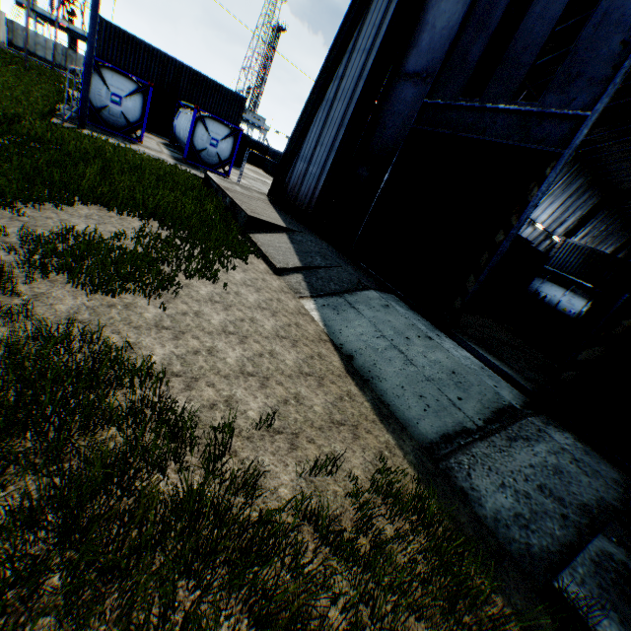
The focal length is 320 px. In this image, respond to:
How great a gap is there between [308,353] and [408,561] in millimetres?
3274

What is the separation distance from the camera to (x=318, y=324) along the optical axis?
22.5ft

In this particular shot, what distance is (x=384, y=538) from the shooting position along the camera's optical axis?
9.64 ft

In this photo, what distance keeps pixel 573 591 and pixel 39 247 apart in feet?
26.1

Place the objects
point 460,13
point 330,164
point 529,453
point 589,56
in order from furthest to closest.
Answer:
point 330,164, point 460,13, point 589,56, point 529,453

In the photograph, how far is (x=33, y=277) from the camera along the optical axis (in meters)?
4.14

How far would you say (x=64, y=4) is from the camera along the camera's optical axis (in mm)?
56344

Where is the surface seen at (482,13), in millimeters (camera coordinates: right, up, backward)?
(4300, 7775, -8117)

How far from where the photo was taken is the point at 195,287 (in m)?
6.02

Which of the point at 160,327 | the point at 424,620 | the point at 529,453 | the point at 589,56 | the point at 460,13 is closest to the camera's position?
the point at 424,620

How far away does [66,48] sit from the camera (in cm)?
4897

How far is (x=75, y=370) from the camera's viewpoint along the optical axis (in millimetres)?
2941

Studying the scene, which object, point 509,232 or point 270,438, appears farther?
point 509,232

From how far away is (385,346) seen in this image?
258 inches

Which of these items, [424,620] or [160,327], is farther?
[160,327]

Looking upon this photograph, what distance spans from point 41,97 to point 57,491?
22.9 m

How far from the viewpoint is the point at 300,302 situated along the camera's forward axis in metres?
7.56

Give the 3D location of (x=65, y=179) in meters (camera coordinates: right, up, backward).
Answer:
(-5.63, 3.05, -7.11)

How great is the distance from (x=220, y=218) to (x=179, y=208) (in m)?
1.66

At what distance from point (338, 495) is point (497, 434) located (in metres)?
3.15

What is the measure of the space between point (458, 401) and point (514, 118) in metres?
6.55

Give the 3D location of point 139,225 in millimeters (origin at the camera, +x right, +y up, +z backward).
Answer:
(-4225, 2166, -7574)
